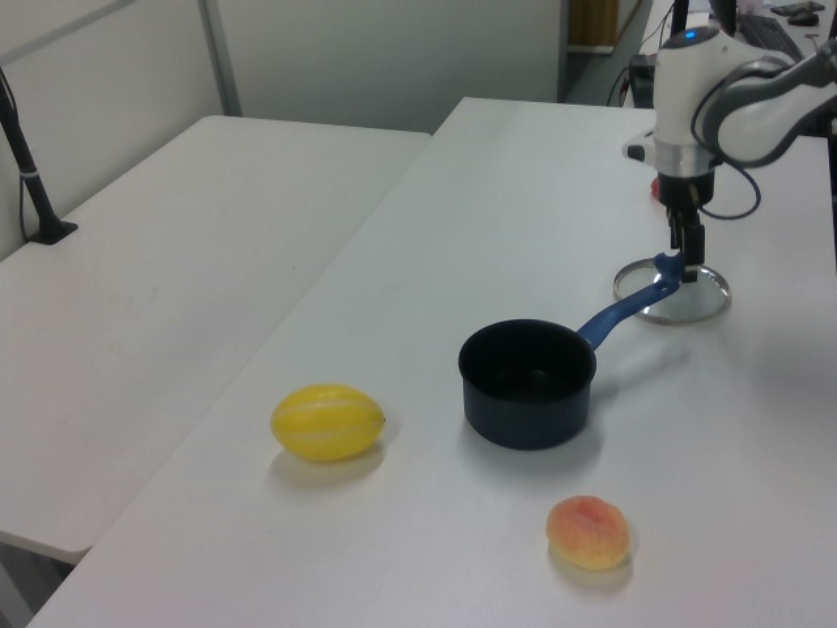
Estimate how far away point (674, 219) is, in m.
1.134
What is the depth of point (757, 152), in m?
0.918
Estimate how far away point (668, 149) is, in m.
1.055
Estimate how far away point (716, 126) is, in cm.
93.0
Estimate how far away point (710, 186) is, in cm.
109.3
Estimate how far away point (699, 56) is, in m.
0.972
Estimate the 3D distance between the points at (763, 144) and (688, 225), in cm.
20.4
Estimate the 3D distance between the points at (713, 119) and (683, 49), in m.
0.107
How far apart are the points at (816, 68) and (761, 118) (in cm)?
7.2
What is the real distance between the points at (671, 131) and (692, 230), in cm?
14.0
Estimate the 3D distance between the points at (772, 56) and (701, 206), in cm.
21.3
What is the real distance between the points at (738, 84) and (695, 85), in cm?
6.8
